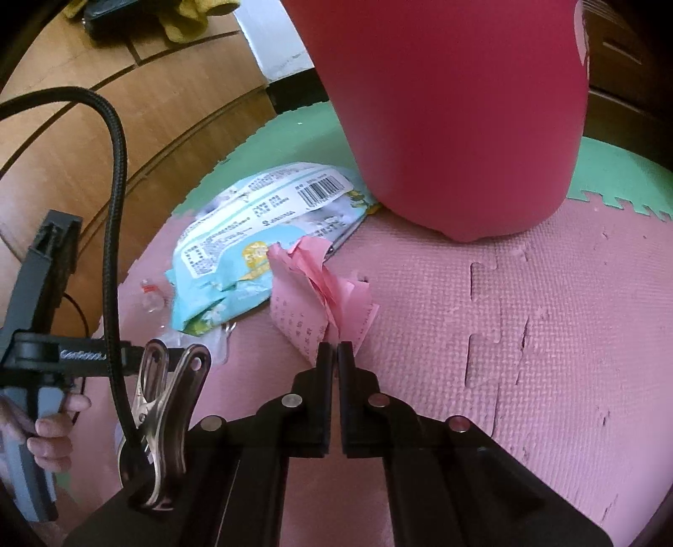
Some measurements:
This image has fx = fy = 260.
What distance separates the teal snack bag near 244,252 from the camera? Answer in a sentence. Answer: By my estimate, the teal snack bag near 244,252 is 7.4 in from the camera.
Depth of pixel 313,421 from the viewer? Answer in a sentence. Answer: Pixel 313,421 is at a depth of 3.0 in.
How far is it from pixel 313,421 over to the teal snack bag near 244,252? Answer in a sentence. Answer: The 3D distance between pixel 313,421 and the teal snack bag near 244,252 comes to 5.7 in.
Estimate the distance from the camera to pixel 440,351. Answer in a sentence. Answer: Pixel 440,351 sits 5.6 in from the camera.
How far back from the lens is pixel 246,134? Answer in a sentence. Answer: Pixel 246,134 lies at roughly 24.6 in from the camera.
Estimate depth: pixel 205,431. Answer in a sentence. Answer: Pixel 205,431 lies at roughly 2.5 in from the camera.
